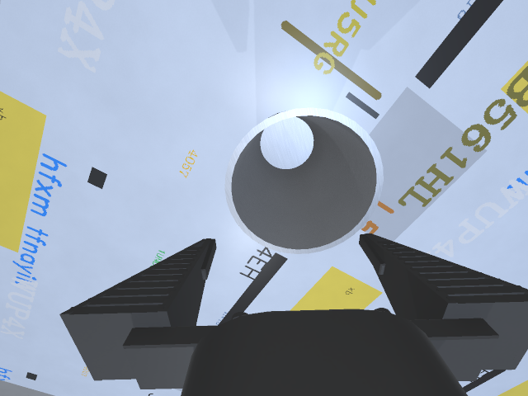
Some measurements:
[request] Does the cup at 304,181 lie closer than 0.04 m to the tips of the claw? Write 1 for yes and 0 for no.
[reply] 0
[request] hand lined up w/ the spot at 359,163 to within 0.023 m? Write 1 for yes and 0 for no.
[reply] 0
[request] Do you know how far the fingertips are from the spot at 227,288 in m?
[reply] 0.188 m
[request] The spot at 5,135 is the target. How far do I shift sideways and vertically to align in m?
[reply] left by 0.234 m / up by 0.034 m
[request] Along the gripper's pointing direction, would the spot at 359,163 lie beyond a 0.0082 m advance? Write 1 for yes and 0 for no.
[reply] 1
